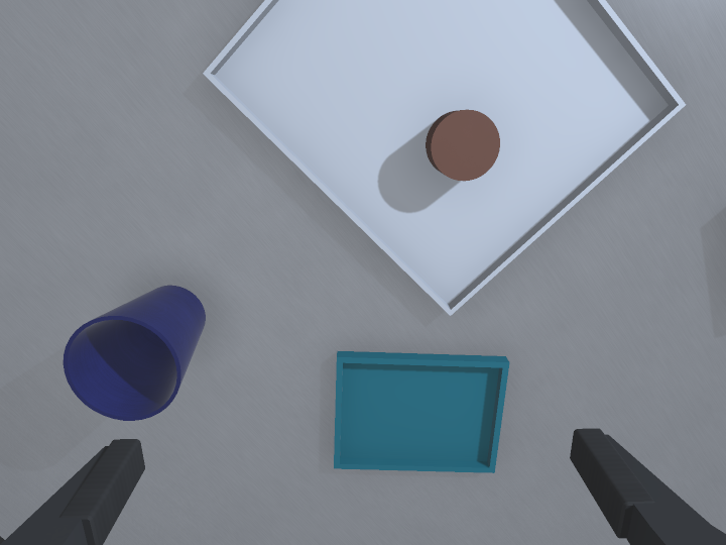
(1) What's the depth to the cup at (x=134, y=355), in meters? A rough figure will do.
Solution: 0.44 m.
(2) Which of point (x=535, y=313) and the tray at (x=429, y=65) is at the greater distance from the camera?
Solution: Point (x=535, y=313).
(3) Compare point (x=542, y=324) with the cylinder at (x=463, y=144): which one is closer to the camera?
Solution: The cylinder at (x=463, y=144).
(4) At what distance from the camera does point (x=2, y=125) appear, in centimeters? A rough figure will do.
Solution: 42 cm.
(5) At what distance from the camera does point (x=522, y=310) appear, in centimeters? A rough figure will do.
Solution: 47 cm.
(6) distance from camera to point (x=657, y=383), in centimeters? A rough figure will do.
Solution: 49 cm.
